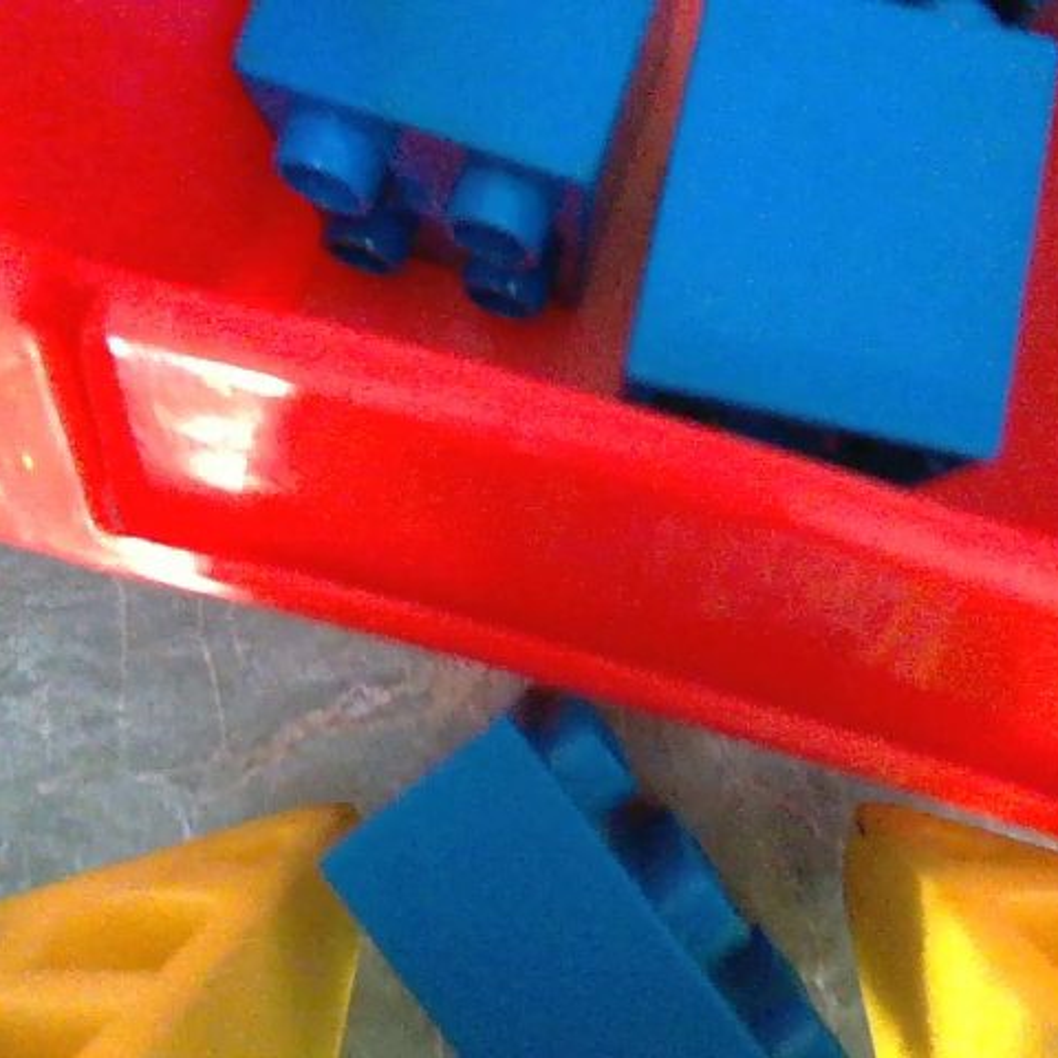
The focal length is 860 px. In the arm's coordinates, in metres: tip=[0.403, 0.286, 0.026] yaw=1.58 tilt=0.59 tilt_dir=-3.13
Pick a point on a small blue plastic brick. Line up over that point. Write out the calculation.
Small blue plastic brick: pixel (538, 937)
Going straight down, the gripper lands at: (607, 845)
Error right in the picture ≈ -0.005 m
Error up in the picture ≈ -0.001 m
Picture right, in the arm's axes = (cos(yaw), sin(yaw)) = (cos(1.58), sin(1.58)) = (-0.009, 1.000)
Picture up, in the arm's axes = (-sin(yaw), cos(yaw)) = (-1.000, -0.009)
Move = error right · picture right + error up · picture up = -0.005 · (-0.009, 1.000) + (-0.001) · (-1.000, -0.009) = (0.001, -0.005) m
Goal = tip + move = (0.403, 0.286) + (0.001, -0.005) = (0.404, 0.281) m
Distance to move = √(0.001² + (-0.005)²) = 0.005 m
Lined up before moving (within 0.02 m)? 0.005 < 0.02, so yes
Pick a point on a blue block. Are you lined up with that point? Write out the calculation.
Blue block: pixel (838, 274)
Going straight down, the gripper lands at: (607, 845)
Error right in the picture ≈ 0.019 m
Error up in the picture ≈ 0.053 m
Picture right, in the arm's axes = (cos(yaw), sin(yaw)) = (cos(1.58), sin(1.58)) = (-0.009, 1.000)
Picture up, in the arm's axes = (-sin(yaw), cos(yaw)) = (-1.000, -0.009)
Move = error right · picture right + error up · picture up = 0.019 · (-0.009, 1.000) + 0.053 · (-1.000, -0.009) = (-0.053, 0.019) m
Goal = tip + move = (0.403, 0.286) + (-0.053, 0.019) = (0.350, 0.305) m
Distance to move = √((-0.053)² + 0.019²) = 0.056 m
Lined up (within 0.02 m)? 0.056 ≥ 0.02, so no
